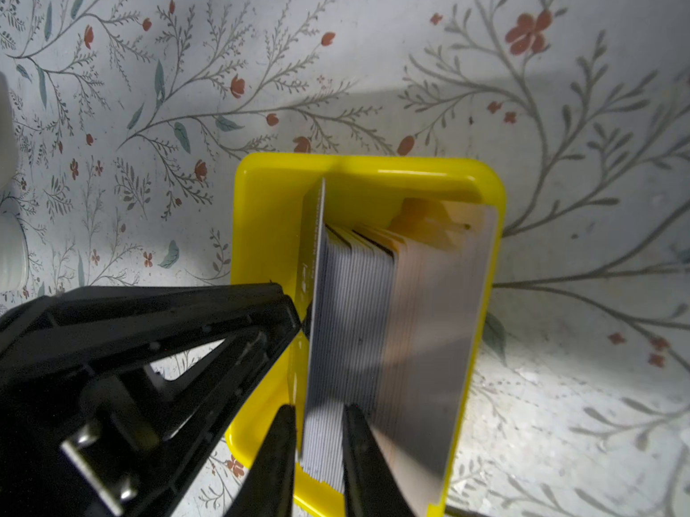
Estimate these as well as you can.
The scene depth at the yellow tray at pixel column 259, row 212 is 4.8 inches.
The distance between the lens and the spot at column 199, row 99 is 6.9 inches.
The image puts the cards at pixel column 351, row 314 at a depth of 3.8 inches.
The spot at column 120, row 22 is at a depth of 7.9 inches.
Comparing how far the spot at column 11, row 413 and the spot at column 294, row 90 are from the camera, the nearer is the spot at column 11, row 413.
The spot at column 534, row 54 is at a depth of 4.2 inches.
